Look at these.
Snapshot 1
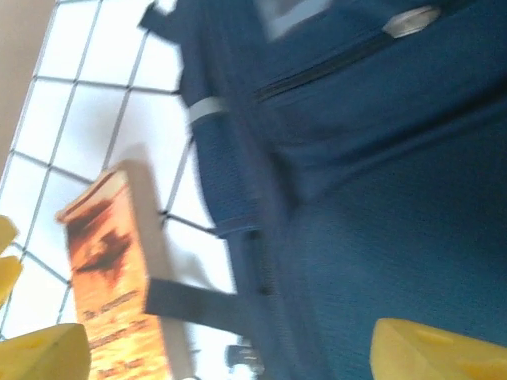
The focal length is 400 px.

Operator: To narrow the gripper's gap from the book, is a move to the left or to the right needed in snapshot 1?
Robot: left
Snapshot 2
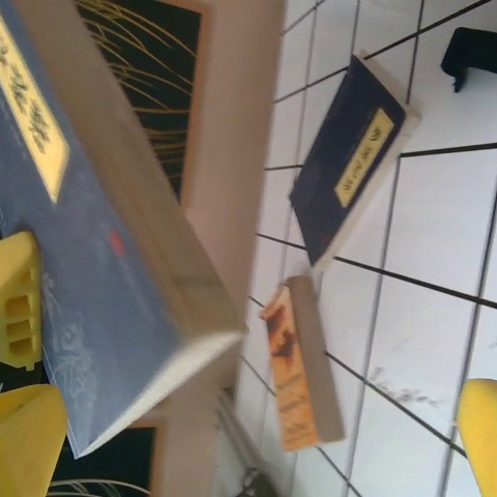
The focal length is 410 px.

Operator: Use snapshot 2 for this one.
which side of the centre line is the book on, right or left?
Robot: right
